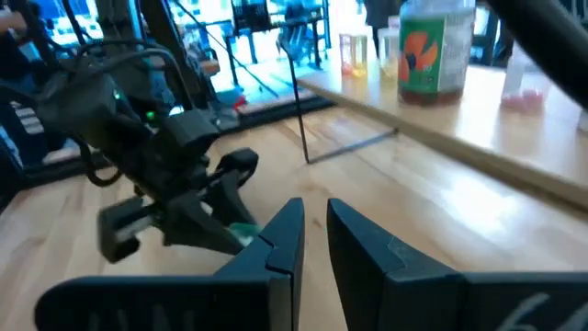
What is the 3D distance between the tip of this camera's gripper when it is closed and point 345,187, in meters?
0.342

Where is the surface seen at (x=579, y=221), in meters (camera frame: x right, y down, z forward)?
(0.320, 0.065, 0.328)

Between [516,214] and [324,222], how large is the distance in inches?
8.97

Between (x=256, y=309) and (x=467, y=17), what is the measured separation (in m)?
0.306

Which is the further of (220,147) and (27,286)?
(220,147)

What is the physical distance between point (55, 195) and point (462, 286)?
0.669 m

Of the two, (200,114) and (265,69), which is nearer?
(200,114)

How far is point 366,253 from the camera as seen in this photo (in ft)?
0.223

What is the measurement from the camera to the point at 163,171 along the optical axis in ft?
0.931

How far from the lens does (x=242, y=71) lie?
418.9 cm

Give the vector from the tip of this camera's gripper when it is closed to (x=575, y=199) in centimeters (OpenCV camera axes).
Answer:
(15.0, 0.3, 5.7)

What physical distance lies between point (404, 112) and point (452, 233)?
15.6 cm

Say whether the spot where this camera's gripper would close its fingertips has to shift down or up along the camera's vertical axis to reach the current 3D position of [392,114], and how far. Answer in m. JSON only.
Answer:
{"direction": "up", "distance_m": 0.065}

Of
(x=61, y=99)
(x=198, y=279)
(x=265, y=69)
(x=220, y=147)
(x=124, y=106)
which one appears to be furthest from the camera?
(x=265, y=69)

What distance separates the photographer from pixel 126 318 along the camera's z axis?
1.33 inches

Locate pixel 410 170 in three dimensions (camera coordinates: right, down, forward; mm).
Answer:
(183, 13, 461)

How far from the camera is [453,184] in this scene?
0.417m

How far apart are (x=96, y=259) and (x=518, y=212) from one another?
520mm

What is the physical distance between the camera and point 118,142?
285 millimetres

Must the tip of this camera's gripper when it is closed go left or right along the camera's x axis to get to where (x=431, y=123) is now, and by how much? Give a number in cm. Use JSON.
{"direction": "right", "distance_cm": 11.1}

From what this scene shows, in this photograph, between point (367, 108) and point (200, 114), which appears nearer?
point (200, 114)

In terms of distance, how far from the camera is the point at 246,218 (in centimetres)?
29.6

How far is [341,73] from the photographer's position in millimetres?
448

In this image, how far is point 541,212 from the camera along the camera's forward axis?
13.63 inches

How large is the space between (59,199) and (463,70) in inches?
25.06

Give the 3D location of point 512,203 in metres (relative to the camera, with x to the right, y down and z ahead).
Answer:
(0.274, 0.051, 0.366)

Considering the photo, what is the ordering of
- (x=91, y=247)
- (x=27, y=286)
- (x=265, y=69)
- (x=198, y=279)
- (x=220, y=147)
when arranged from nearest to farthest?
(x=198, y=279)
(x=27, y=286)
(x=91, y=247)
(x=220, y=147)
(x=265, y=69)
